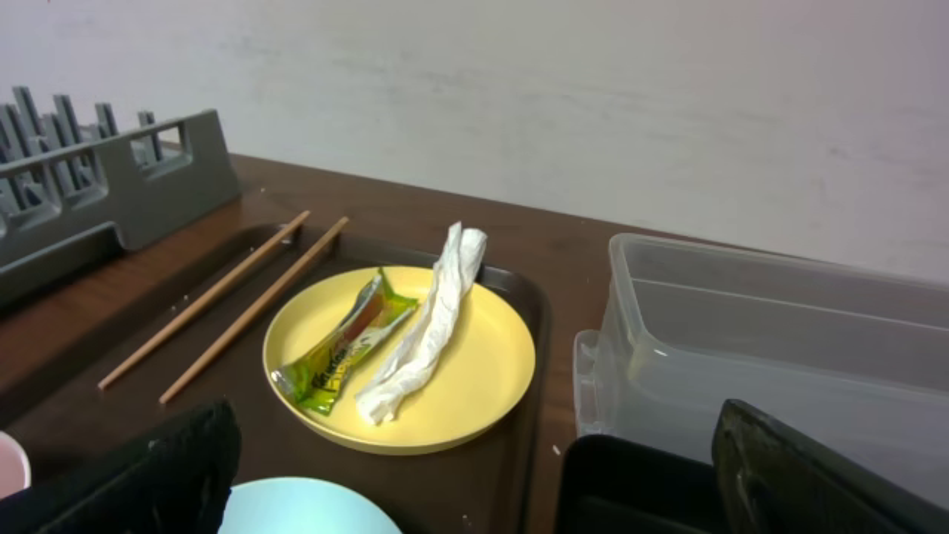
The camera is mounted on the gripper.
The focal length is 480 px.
How far must I translate sideways so my jaws align with the green wrapper @ <312, 378>? Reply in plain English.

To line the gripper up with the green wrapper @ <312, 378>, it needs to move 3.9 inches left.

How far is the yellow plate @ <476, 387> from where the fingertips are? Reply in plain English.

The distance from the fingertips to the yellow plate @ <476, 387> is 9.3 inches.

How far is the green wrapper @ <312, 378> beyond where the jaws currently end, along the gripper axis? Reply in plain English.

In the gripper's forward direction, the gap from the tips to the green wrapper @ <312, 378> measures 6.7 inches.

